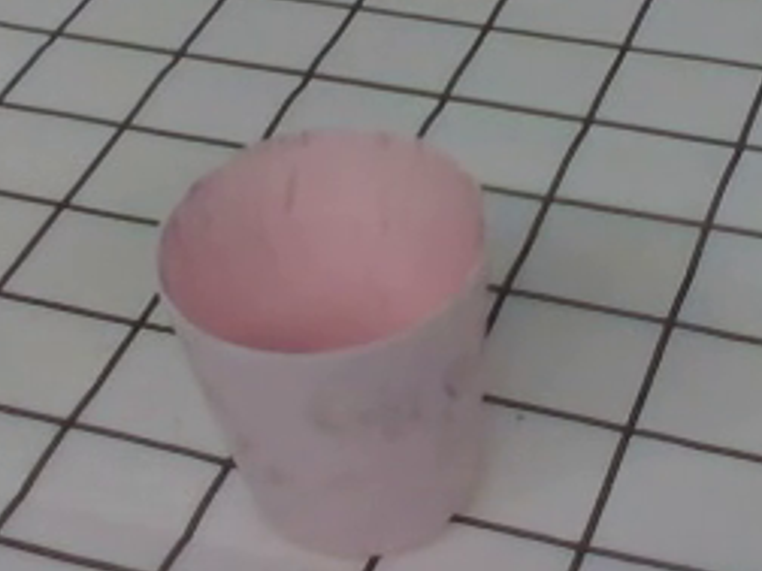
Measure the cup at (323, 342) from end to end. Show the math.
Real size: about 10.6 cm
Opposite edges: (323, 131), (323, 551)
Apparent size = 551 - 131 = 420 px
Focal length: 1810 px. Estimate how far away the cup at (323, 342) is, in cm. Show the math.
Depth = focal length * real size / apparent size = 1810 * 10.6 / 420 = 45.7 cm
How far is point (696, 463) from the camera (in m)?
0.472
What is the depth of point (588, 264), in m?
0.527
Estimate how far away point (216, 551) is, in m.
0.458
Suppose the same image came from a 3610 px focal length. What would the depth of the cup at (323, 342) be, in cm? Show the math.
Depth = focal length * real size / apparent size = 3610 * 10.6 / 420 = 91.1 cm
